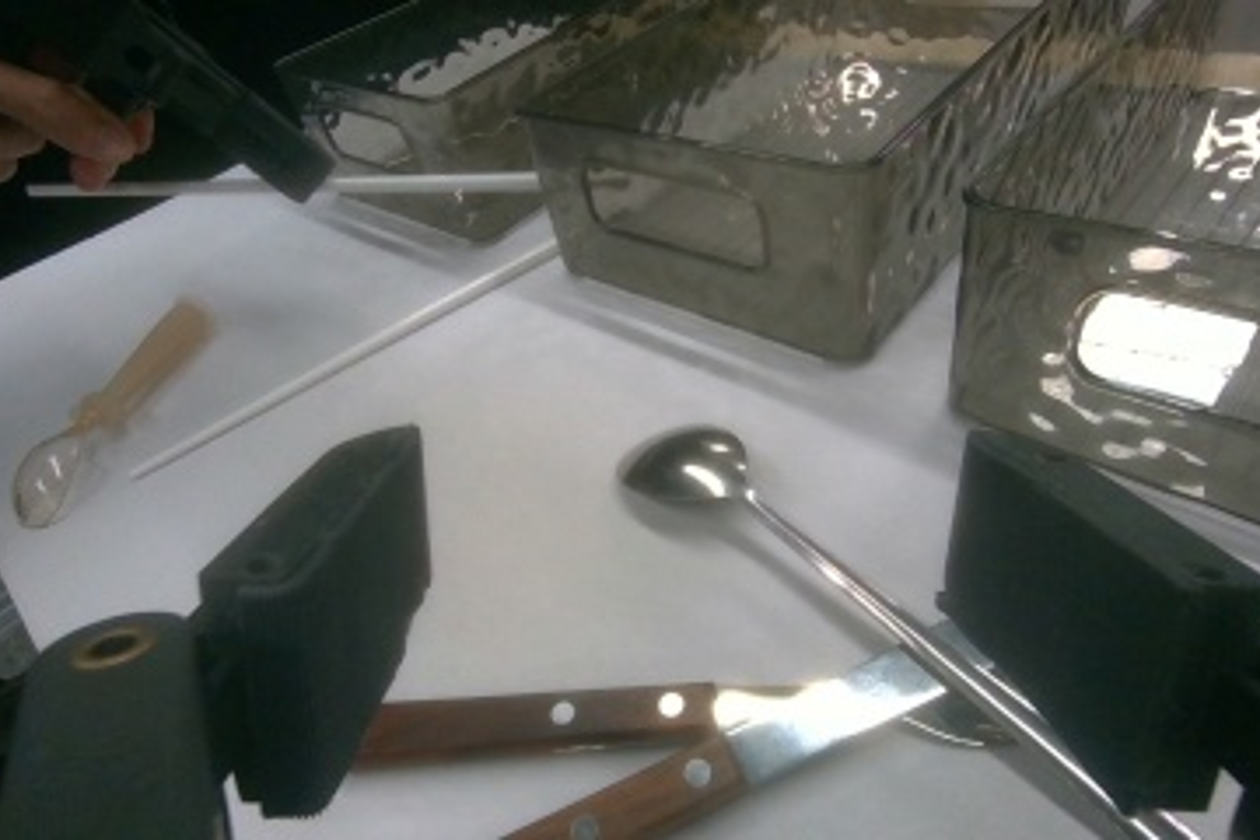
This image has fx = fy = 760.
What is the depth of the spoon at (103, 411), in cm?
34.1
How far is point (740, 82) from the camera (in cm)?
40.2
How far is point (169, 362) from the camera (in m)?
0.354
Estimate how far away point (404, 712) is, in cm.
19.4
